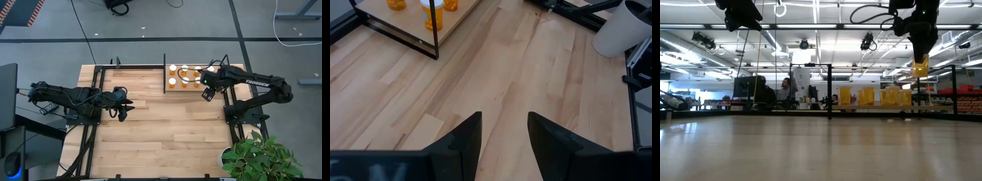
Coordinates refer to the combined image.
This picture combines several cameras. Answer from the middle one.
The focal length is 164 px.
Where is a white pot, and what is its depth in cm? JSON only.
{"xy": [621, 28], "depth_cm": 46.6}
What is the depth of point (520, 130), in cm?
35.0
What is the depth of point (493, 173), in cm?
29.9
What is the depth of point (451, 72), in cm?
37.9
